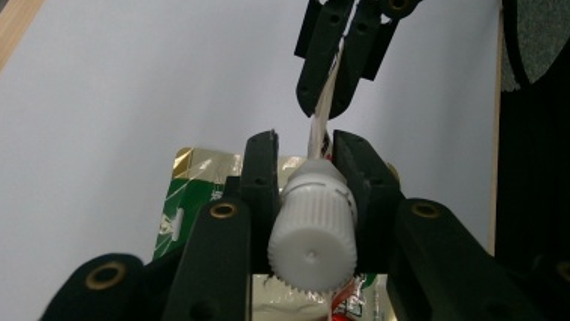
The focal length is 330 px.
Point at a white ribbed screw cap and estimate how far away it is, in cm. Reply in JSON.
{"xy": [311, 246], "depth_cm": 7.2}
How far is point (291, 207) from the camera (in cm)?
7.9
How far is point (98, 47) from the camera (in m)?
0.353
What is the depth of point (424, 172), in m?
0.248
